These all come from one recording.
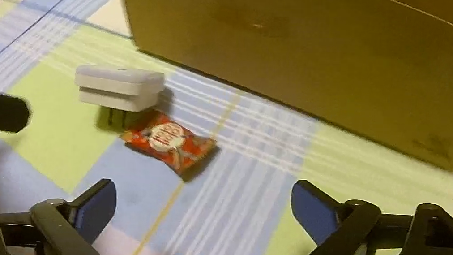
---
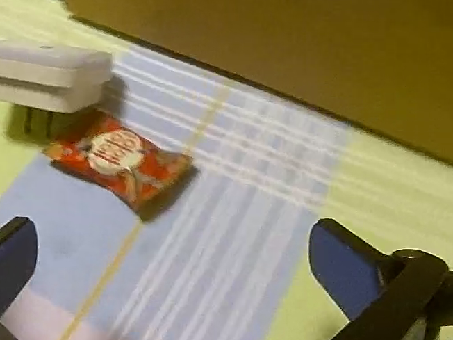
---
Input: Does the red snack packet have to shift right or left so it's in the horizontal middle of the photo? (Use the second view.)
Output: Right
